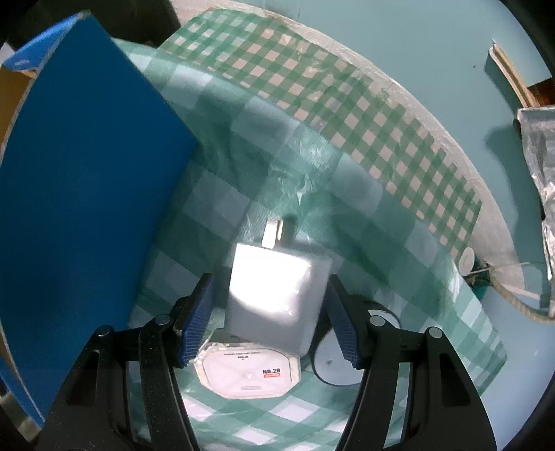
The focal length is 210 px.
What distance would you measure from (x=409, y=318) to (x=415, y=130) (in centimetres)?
55.0

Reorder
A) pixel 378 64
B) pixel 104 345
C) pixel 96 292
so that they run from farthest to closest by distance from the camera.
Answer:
pixel 378 64
pixel 96 292
pixel 104 345

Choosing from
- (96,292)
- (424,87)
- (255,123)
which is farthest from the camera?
(424,87)

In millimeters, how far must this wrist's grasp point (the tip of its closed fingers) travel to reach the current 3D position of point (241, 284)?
32

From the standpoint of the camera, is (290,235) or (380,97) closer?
(290,235)

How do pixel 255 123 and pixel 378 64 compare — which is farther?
pixel 378 64

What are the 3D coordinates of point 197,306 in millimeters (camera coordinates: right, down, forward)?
(-31, 36, 86)

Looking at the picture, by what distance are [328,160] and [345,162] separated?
0.038 feet

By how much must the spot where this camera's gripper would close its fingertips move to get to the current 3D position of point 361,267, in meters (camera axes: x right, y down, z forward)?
(0.060, -0.008, 0.000)

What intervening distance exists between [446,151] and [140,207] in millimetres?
725

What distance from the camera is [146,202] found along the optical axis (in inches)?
3.85

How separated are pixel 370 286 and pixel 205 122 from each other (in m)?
0.16

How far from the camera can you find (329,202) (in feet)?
0.42

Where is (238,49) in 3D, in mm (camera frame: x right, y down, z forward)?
(-88, -509, 459)

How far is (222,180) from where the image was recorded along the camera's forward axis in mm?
128

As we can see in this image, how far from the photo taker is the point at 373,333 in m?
0.07

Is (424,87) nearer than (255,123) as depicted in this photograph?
No

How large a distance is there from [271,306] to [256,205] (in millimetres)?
60

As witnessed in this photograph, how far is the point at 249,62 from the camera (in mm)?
465

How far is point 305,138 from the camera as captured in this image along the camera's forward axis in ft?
0.41

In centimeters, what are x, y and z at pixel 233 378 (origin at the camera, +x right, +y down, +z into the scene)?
(-2.3, 10.0, 11.1)

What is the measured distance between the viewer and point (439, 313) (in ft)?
0.43

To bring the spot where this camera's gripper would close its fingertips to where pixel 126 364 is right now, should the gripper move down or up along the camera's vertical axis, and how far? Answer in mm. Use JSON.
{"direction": "down", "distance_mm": 20}

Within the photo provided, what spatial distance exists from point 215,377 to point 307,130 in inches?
6.76

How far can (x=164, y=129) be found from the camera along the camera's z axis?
0.08 meters

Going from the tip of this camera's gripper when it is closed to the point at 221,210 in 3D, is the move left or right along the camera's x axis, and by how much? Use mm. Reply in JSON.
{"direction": "left", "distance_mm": 30}

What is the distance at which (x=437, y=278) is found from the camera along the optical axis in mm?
130
